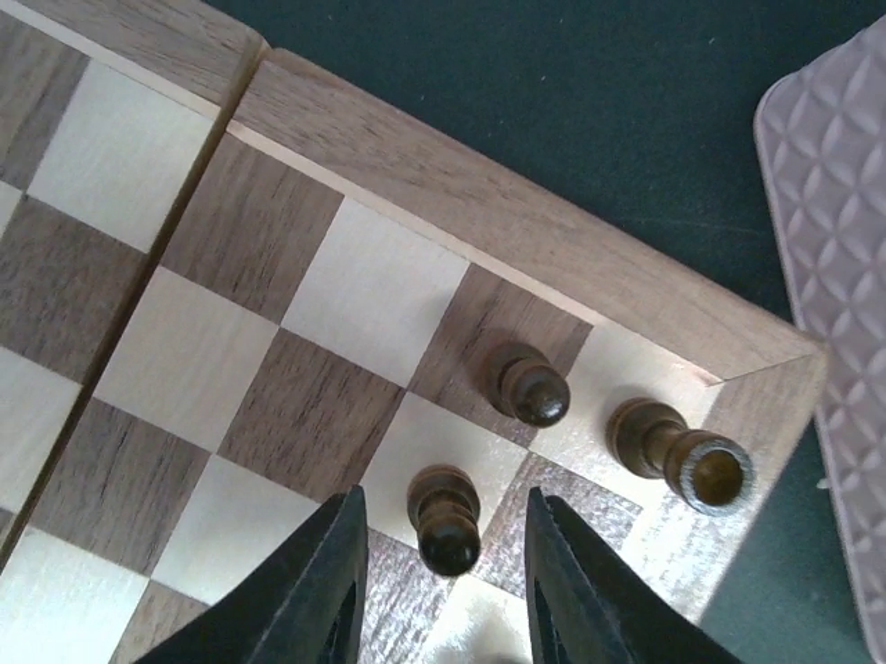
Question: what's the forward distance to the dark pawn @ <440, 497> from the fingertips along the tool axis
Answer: 9 millimetres

